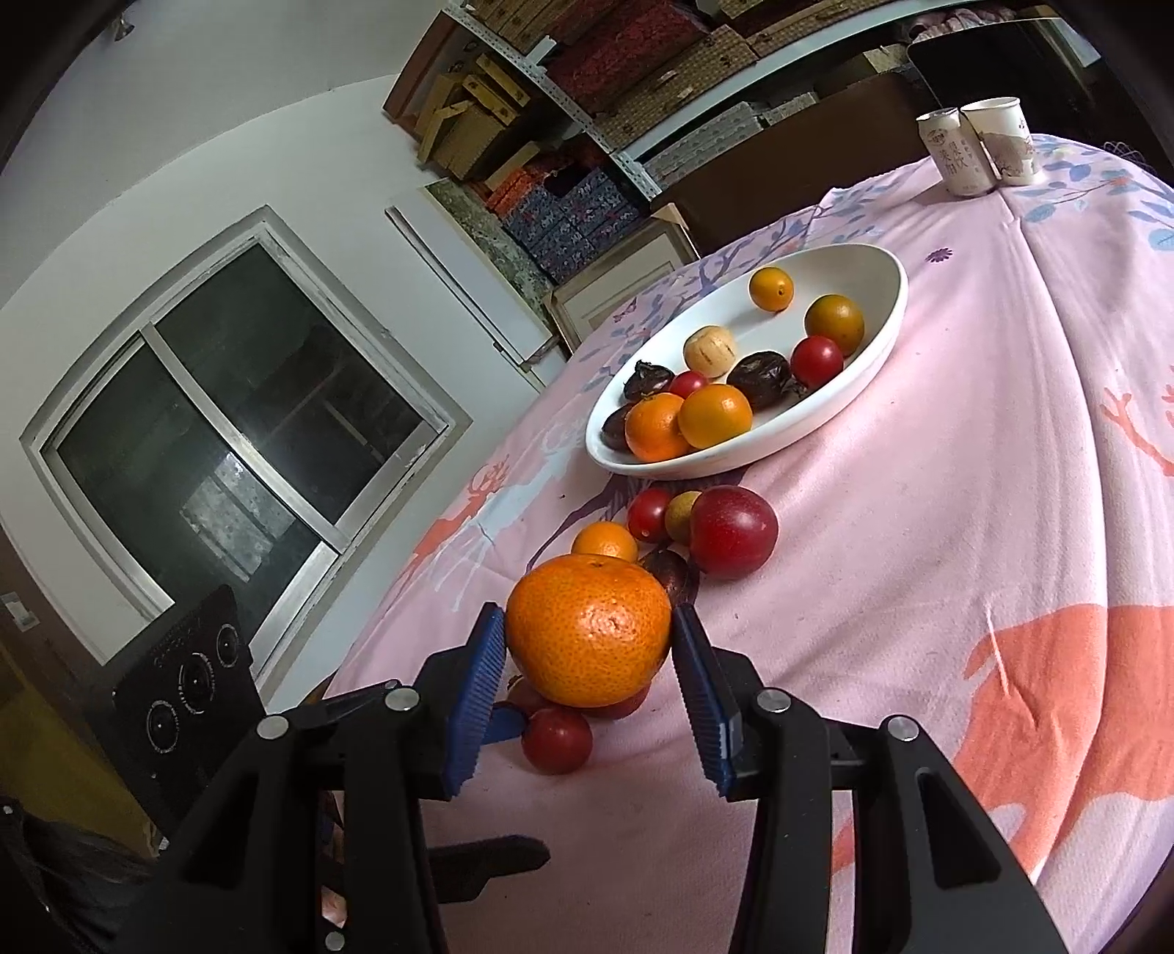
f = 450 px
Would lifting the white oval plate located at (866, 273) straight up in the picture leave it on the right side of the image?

yes

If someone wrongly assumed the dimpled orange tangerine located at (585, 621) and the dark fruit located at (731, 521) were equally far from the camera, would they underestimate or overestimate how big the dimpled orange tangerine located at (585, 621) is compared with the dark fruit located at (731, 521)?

overestimate

